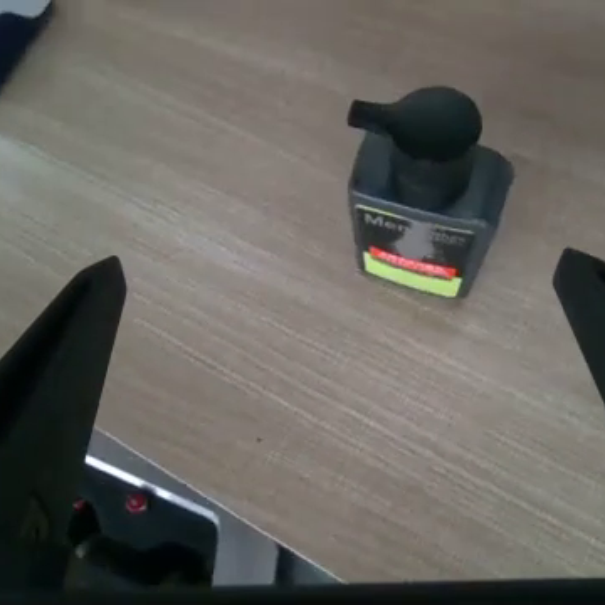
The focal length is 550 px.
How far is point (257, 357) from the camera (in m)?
0.33
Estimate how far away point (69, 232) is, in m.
0.37
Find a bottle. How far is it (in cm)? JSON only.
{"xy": [431, 178], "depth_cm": 21.0}
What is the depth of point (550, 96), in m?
0.35
